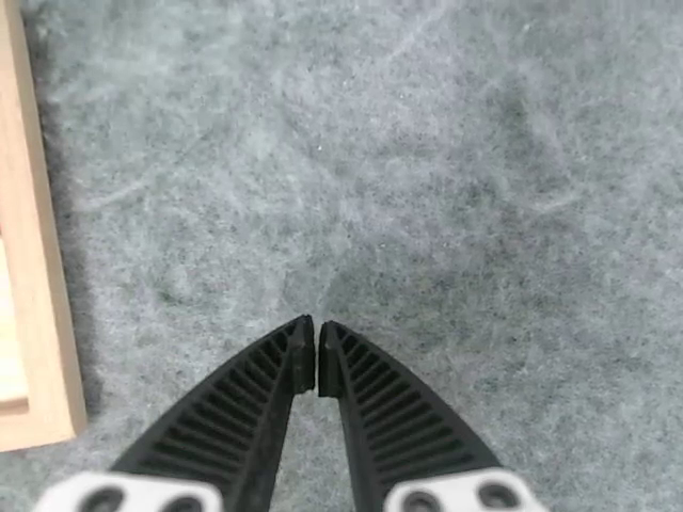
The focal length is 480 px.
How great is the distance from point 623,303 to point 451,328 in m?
0.056

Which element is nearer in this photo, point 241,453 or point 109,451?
point 241,453

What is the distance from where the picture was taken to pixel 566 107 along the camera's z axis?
0.497ft

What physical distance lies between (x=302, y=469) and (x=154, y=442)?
0.072 metres

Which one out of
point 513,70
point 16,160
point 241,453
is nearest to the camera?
point 241,453

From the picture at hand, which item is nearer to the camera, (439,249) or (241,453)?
(241,453)

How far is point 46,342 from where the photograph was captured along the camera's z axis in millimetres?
134

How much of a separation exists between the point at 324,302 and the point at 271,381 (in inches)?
1.75

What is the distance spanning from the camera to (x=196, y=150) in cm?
14.4

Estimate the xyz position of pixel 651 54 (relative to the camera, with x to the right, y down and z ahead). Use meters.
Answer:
(0.100, -0.062, 0.153)

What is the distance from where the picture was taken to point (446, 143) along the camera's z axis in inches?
5.86

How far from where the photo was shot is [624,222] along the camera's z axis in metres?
0.154

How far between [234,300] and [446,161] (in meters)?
0.077

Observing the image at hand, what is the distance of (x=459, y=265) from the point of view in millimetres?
150

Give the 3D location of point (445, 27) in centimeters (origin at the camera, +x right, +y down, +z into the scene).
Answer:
(3.3, -6.8, 14.8)

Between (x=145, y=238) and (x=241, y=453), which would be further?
(x=145, y=238)

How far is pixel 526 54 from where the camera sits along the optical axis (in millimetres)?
150

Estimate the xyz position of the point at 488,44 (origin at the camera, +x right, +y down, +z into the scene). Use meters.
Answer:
(0.046, -0.063, 0.149)

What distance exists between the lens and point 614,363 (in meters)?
0.154

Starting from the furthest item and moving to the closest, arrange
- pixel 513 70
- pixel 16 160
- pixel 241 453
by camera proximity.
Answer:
pixel 513 70 → pixel 16 160 → pixel 241 453

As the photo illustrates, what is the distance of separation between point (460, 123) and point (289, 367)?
0.295ft

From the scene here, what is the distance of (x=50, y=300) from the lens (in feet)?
0.439

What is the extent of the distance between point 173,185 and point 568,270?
124 mm
